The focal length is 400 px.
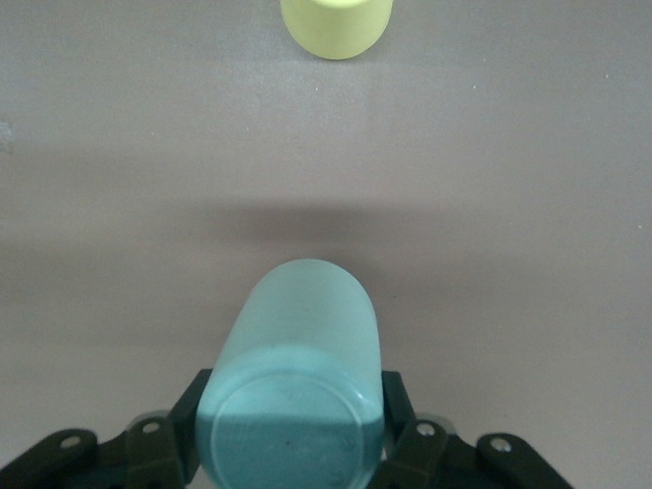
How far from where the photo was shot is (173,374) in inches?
13.17

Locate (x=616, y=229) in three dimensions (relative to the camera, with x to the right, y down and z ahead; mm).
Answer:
(226, -13, 306)

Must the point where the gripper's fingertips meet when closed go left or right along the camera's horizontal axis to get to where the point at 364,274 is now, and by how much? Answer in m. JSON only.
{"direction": "right", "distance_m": 0.039}

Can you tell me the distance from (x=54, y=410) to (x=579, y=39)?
20.05 inches

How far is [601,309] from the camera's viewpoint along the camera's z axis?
1.060ft

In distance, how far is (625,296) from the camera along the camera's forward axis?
1.052 ft

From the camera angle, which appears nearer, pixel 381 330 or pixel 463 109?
pixel 463 109

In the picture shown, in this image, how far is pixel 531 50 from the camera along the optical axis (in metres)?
0.27

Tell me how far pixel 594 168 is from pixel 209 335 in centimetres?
32.8

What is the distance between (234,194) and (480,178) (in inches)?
7.27

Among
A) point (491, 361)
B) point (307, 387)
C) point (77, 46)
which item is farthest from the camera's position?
point (491, 361)

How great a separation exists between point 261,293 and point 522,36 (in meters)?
0.26

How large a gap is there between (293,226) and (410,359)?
14.9 centimetres

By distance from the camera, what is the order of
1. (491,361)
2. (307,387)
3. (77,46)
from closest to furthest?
(307,387), (77,46), (491,361)

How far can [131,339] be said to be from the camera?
1.069ft

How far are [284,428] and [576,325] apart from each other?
309 millimetres

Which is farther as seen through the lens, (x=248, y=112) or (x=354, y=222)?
(x=354, y=222)

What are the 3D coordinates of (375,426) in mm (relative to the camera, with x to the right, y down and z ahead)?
(13, 51, 111)

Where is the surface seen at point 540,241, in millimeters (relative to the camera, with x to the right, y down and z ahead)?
(167, -3, 308)

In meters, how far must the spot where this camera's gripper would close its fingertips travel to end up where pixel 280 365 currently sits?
0.06

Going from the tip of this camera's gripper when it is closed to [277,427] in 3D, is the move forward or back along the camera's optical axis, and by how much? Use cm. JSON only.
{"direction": "back", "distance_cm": 5.5}

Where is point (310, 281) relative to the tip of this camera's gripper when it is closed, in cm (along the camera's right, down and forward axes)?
(0.3, -4.5, 0.3)

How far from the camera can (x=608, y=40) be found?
272 mm

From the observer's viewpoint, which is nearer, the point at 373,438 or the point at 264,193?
the point at 373,438

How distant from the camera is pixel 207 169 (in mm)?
292

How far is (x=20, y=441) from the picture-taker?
0.35 meters

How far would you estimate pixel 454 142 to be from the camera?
288 mm
